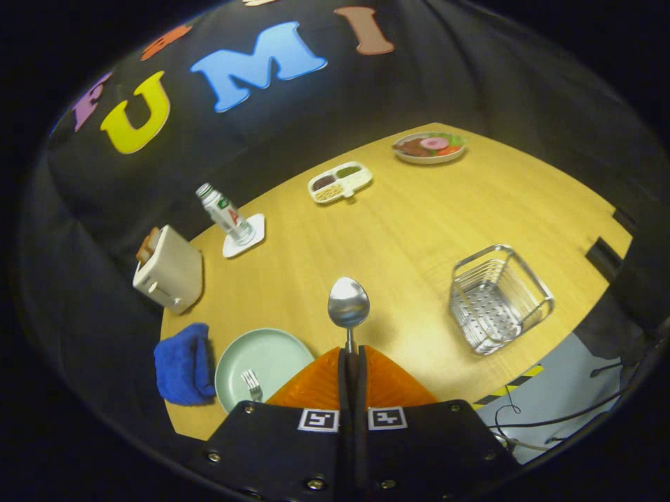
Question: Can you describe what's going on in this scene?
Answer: A gripper with orange fingers is holding a metal spoon over a light wooden table. The table has a toaster, a bottle, a plate with a fork, a blue cloth, a wire basket and some dishes of food. Behind it, large colourful letters hang on a black curtain.

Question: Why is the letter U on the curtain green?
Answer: It's not green; it's yellow.

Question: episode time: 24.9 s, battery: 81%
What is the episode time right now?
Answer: The episode time is 24.9 s.

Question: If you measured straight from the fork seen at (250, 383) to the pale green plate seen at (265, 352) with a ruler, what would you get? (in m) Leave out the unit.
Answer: 0.065

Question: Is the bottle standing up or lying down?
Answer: Standing upright

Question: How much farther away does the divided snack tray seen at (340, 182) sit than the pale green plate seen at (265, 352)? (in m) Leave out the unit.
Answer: 0.266

